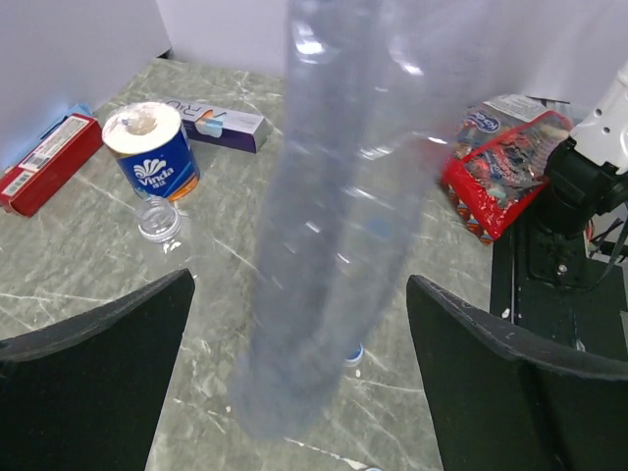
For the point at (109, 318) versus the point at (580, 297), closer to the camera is the point at (109, 318).
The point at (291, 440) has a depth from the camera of 38.4 centimeters.
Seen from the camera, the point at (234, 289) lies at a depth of 48.4 centimeters.
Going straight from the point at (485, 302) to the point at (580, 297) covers 11.5 centimeters.
